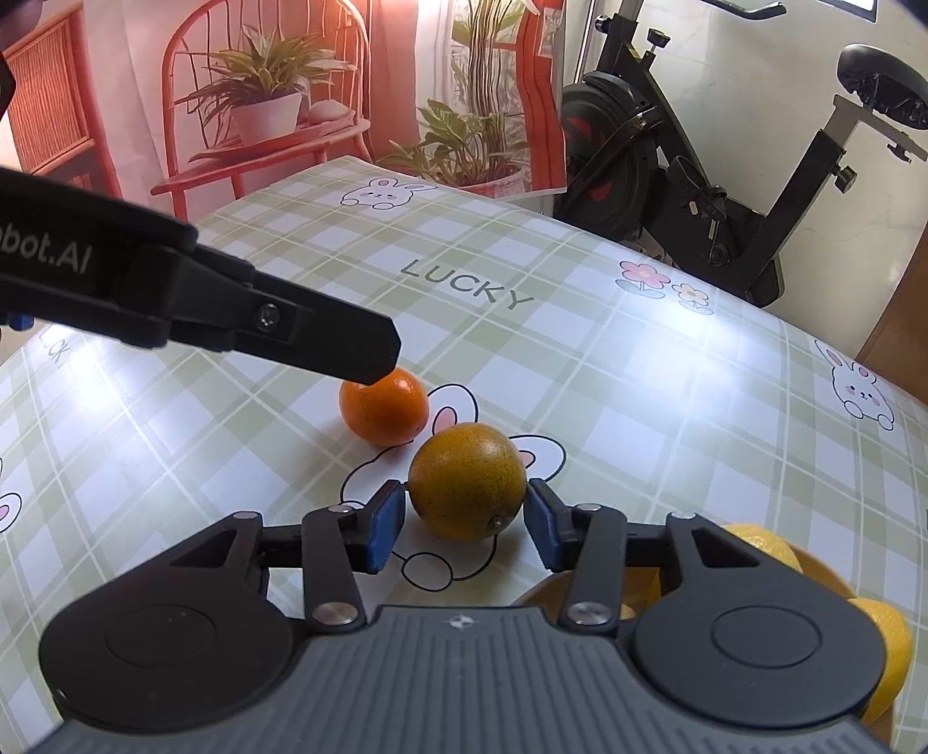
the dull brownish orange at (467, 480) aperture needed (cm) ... 4
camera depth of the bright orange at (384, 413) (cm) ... 17
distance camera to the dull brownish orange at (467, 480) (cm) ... 12
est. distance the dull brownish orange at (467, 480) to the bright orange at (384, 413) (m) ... 0.06
